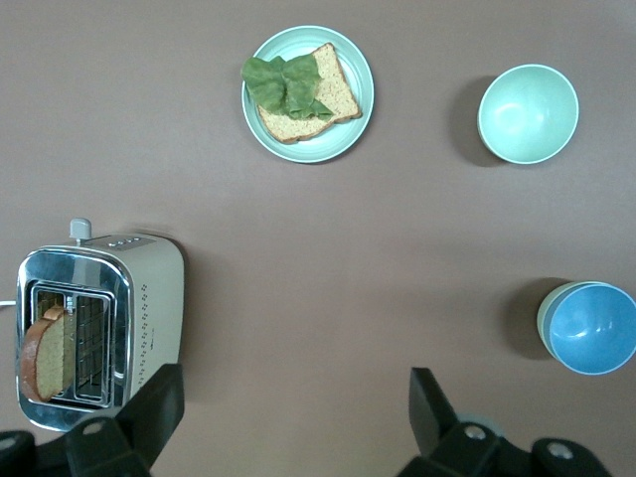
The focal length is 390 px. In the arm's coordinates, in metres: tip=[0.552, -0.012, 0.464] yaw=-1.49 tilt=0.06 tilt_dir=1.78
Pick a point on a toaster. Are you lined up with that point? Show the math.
Toaster: at (117, 282)
Going straight down, the gripper lands at: (333, 253)
Error right in the picture ≈ -0.261 m
Error up in the picture ≈ -0.012 m
Picture right, in the arm's axes = (cos(yaw), sin(yaw)) = (cos(-1.49), sin(-1.49)) = (0.081, -0.997)
Picture up, in the arm's axes = (-sin(yaw), cos(yaw)) = (0.997, 0.081)
Move = error right · picture right + error up · picture up = -0.261 · (0.081, -0.997) + (-0.012) · (0.997, 0.081) = (-0.033, 0.259) m
New position = tip + move = (0.552, -0.012) + (-0.033, 0.259) = (0.519, 0.247) m
Length of the move = √((-0.033)² + 0.259²) = 0.261 m
Lined up (within 0.02 m)? 0.261 ≥ 0.02, so no
